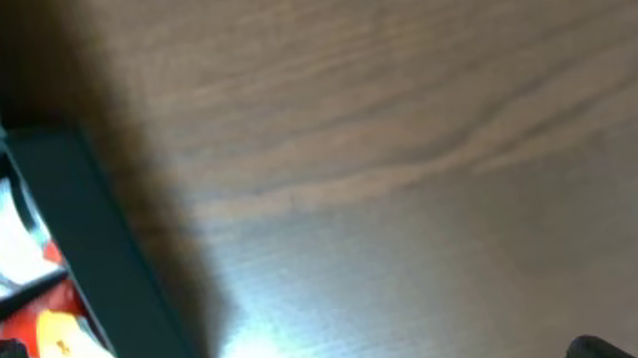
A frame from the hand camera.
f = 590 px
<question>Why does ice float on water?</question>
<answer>Ice floats because it is less dense than liquid water.</answer>
<question>I'd like the distance from the camera to point (x=31, y=331). Report lengths in cm.</question>
<answer>Approximately 29 cm.</answer>
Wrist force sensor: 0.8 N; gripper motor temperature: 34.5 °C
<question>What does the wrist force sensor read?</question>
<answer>0.8 N</answer>
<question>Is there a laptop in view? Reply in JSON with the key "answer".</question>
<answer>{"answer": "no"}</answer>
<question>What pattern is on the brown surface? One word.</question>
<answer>Woodgrain</answer>
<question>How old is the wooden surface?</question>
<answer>I can't tell its age from a photo.</answer>
